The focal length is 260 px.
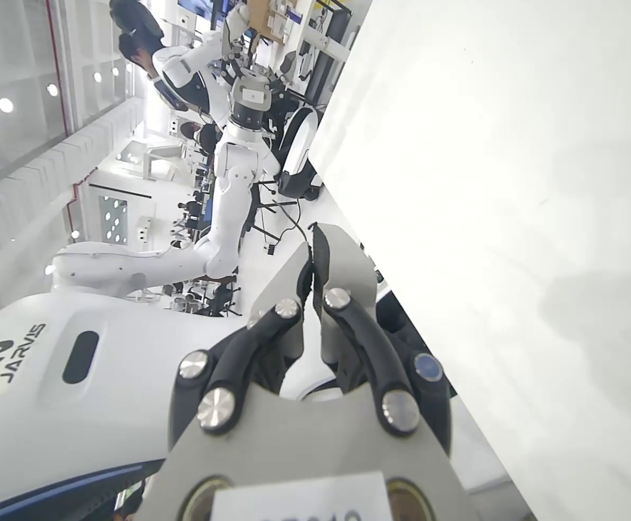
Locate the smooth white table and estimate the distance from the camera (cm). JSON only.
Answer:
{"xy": [504, 189], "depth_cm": 23.0}

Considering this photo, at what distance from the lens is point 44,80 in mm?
3915

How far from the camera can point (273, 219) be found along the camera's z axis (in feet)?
10.63

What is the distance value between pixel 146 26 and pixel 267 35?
26.00 inches

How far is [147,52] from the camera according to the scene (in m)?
1.28

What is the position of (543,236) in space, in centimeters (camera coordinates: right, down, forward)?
(19.5, -2.2, 20.1)

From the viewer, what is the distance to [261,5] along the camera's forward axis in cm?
126.9

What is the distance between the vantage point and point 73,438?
280 mm

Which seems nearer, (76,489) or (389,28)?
(76,489)

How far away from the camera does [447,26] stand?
1.007 ft

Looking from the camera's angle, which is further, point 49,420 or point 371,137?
point 371,137

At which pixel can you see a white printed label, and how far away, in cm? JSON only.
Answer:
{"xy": [297, 507], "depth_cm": 4.7}

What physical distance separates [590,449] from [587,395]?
3.4 centimetres

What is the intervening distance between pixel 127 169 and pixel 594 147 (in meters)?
6.90

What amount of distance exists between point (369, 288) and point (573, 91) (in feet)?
0.88

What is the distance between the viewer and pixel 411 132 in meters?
0.34

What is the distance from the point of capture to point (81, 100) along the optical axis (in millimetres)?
4434

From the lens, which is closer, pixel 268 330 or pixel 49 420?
pixel 268 330

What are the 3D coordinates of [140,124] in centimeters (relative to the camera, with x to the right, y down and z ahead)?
(-397.7, -314.2, 526.4)
